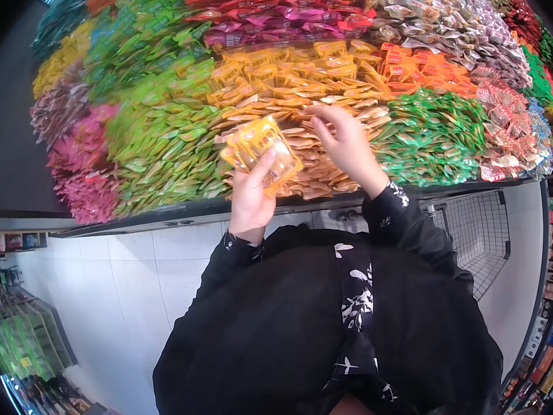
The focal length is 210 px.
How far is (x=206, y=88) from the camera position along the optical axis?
1.128ft

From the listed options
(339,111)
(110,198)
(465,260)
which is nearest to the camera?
(339,111)

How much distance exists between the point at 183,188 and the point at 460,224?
125.7cm

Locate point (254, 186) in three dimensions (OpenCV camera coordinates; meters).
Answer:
(-0.029, -0.029, 0.285)

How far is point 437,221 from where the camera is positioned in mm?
829

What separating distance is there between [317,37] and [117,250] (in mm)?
1969

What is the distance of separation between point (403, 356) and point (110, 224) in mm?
1024

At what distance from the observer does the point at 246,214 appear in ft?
0.95

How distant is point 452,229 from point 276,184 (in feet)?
3.52

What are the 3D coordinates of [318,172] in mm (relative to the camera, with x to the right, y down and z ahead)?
(80, -66, 399)

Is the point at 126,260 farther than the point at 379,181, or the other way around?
the point at 126,260

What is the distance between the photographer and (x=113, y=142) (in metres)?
0.36

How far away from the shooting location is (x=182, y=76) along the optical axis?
336 mm

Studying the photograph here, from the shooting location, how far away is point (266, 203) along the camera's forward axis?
1.039 feet

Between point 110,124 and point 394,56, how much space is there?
61.6cm

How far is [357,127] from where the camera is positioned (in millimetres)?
257

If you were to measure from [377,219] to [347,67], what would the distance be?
0.27m

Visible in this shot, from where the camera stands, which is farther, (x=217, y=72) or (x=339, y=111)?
(x=217, y=72)

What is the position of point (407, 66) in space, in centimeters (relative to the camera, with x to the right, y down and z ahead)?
(25.4, -28.3, 29.2)

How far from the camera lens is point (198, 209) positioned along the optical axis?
0.67 meters

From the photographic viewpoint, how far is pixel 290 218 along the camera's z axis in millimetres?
1348

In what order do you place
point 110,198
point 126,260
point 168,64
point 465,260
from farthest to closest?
point 126,260
point 465,260
point 110,198
point 168,64

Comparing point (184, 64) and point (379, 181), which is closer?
point (379, 181)
